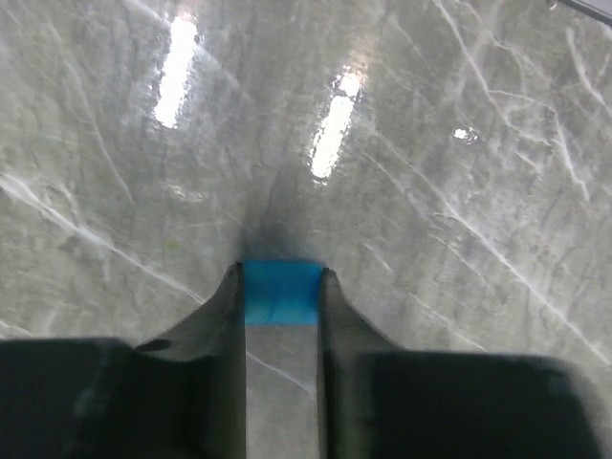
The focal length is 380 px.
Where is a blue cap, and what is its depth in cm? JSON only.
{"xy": [281, 295], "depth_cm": 14.3}
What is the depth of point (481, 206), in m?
0.155
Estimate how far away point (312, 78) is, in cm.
13.3
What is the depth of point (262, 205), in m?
0.145
